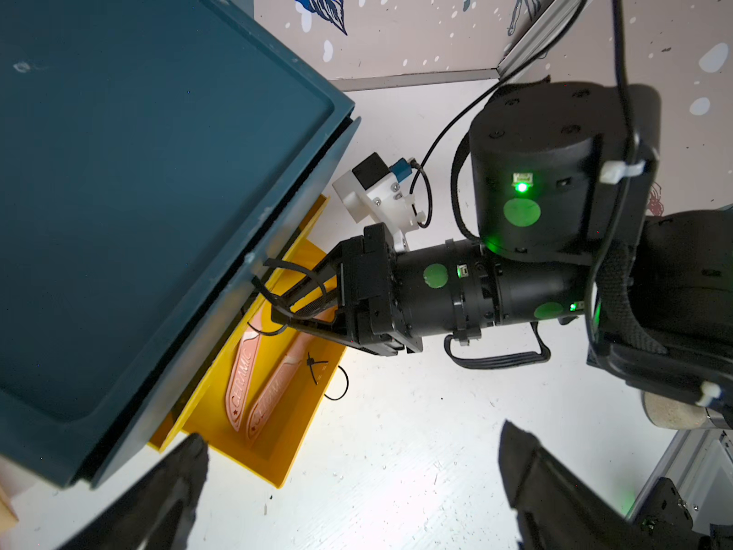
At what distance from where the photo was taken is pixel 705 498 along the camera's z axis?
0.544 m

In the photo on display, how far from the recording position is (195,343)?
117mm

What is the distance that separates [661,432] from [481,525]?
0.411 m

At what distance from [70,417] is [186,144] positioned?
0.324 feet

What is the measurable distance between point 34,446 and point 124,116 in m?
0.110

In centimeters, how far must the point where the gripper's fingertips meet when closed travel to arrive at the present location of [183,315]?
7.2

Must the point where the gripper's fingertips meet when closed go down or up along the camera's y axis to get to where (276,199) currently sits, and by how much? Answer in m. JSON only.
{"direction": "up", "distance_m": 0.080}

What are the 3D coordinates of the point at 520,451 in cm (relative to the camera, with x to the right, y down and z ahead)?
(4.3, 4.6, 8.8)

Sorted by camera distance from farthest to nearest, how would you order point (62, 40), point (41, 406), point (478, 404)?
point (478, 404), point (62, 40), point (41, 406)

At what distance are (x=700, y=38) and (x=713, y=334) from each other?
0.632m

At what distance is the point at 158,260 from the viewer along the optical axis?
11.0cm

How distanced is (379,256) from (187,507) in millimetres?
128

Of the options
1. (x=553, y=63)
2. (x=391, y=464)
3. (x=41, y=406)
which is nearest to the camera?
(x=41, y=406)

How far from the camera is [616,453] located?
493 mm

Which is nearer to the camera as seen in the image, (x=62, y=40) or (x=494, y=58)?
(x=62, y=40)

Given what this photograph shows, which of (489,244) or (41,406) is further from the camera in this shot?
(489,244)

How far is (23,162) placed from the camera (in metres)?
0.101

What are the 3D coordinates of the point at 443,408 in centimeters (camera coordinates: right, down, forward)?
(9.5, 15.6, 39.2)

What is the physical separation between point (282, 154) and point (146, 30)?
0.077m

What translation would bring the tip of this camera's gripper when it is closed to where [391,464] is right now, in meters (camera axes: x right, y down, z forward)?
(0.031, 0.147, 0.251)

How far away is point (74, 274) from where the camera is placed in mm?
98

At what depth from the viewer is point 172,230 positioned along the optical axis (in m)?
0.114

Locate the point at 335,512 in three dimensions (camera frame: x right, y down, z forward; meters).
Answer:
(-0.032, 0.221, 0.311)

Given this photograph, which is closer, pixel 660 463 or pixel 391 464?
pixel 391 464

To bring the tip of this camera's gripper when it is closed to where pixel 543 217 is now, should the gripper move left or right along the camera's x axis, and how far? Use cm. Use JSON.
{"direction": "right", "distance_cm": 7.6}

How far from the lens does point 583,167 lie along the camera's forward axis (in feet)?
0.378

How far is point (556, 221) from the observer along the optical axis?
5.07 inches
